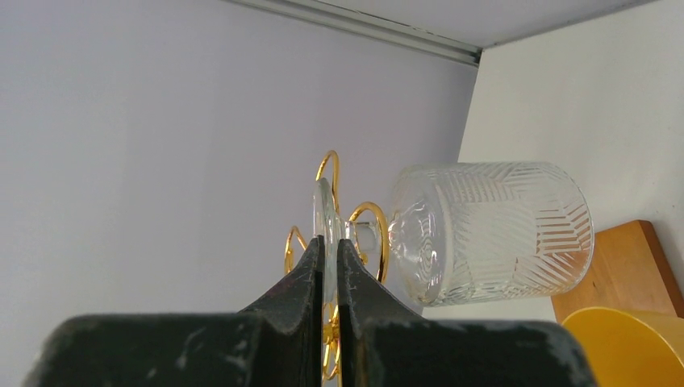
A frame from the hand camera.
How far off is point (418, 17) from whoever took this picture in centimetres?
57.9
More than 90 cm between the camera and point (430, 97)?
no
Compared with point (109, 147), is point (431, 110) closer to the camera?
no
